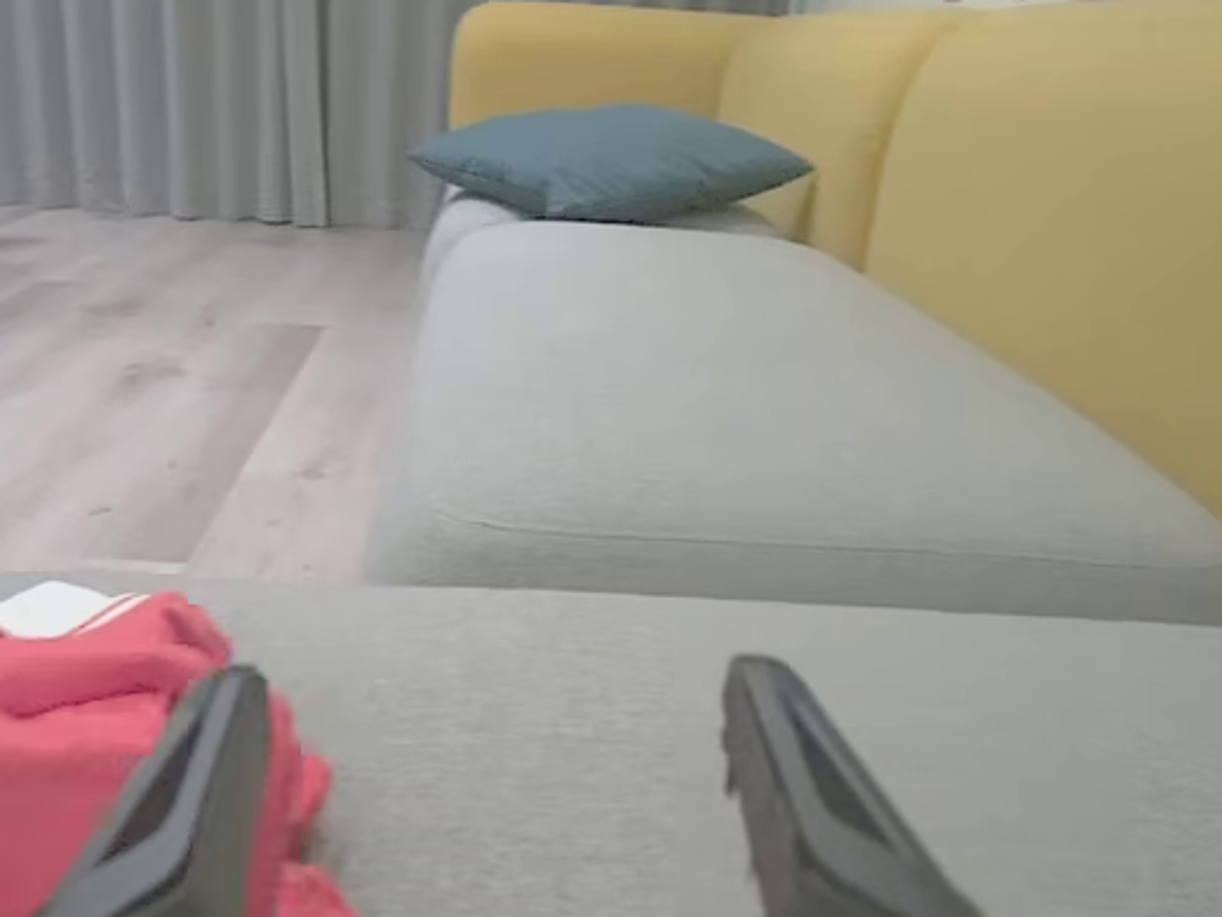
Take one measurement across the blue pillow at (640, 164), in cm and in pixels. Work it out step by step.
True span ≈ 62.8 cm
Edge pixels: (414, 164), (807, 164)
Span in pixels = 807 - 414 = 393 px
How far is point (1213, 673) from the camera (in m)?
0.456
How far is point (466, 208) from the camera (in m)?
1.861
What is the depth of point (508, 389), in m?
0.840
